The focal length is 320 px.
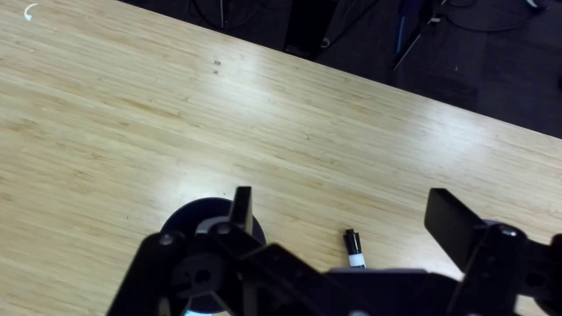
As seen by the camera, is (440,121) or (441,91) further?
(441,91)

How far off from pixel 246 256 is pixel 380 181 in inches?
13.64

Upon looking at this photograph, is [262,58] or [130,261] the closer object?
[130,261]

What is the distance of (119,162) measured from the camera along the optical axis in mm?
386

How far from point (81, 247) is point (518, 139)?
0.570m

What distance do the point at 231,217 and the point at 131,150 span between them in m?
0.313

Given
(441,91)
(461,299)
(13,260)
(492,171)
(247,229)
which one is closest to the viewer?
(461,299)

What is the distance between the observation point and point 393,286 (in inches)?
3.53

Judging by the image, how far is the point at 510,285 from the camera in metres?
0.082

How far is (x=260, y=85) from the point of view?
425 millimetres

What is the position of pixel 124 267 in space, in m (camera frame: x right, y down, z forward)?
(-0.175, 0.121, 0.360)

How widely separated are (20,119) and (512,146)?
0.631 m

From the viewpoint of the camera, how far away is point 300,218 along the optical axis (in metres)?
0.391

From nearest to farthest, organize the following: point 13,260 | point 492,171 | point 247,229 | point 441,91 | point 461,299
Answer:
1. point 461,299
2. point 247,229
3. point 13,260
4. point 492,171
5. point 441,91

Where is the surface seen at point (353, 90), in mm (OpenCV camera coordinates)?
(98, -93, 436)

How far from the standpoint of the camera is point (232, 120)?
411mm

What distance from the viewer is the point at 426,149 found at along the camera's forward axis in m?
0.427

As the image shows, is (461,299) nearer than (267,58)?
Yes

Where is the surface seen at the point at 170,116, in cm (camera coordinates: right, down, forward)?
(-13.9, -5.5, 40.5)

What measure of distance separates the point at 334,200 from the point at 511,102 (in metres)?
1.341

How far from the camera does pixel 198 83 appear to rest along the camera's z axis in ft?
1.372

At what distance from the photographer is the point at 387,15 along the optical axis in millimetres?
1401

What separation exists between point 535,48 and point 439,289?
179.7cm
